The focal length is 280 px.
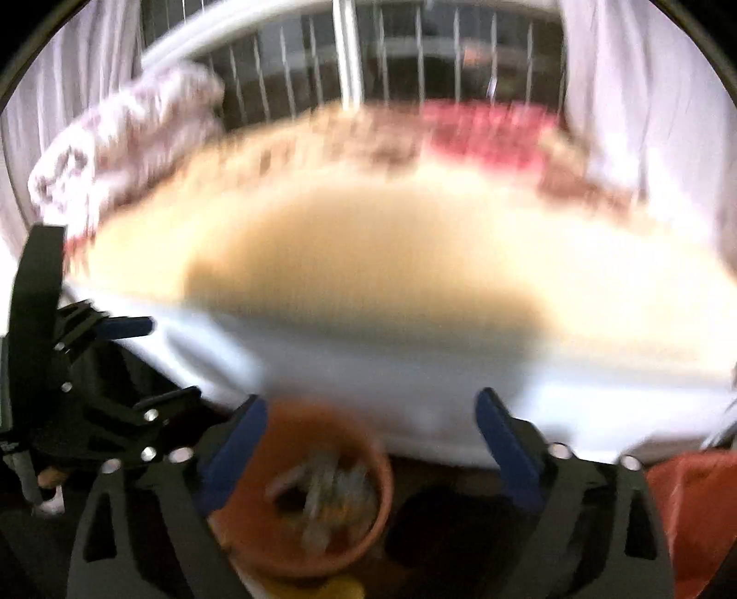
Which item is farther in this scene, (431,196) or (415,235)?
(431,196)

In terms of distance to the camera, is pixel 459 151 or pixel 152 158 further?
pixel 152 158

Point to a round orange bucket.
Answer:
[258,521]

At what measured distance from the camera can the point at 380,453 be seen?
0.319 m

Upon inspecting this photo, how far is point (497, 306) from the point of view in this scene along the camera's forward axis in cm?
16.7

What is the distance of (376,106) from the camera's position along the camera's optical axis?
0.611 metres

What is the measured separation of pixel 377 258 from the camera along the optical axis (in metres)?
0.186

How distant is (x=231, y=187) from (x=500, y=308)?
0.346 metres

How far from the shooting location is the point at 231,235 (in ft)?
0.715

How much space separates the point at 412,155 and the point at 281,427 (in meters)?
0.465

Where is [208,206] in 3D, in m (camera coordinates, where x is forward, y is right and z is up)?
(0.270, -0.188, 0.132)

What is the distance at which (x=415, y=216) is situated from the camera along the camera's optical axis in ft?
0.671

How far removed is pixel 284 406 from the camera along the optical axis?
38.3 cm

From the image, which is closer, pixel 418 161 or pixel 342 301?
pixel 342 301

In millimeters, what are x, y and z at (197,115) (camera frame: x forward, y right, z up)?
(561, -521, 614)

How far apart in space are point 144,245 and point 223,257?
0.528 feet

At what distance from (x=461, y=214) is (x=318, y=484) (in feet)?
1.630

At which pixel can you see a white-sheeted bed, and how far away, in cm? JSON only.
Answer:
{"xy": [415, 286], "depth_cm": 17.8}

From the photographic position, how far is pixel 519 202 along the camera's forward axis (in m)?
0.208

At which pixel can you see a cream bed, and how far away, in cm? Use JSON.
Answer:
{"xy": [369, 277], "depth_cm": 18.5}
